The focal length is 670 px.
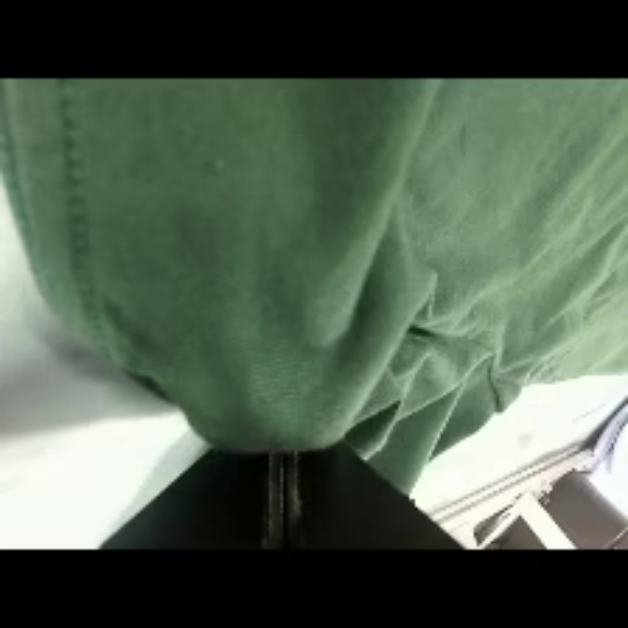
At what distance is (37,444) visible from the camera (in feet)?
0.425

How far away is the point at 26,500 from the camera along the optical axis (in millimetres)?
139

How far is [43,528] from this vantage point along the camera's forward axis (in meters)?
0.150

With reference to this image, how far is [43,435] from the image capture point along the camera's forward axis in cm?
12.9
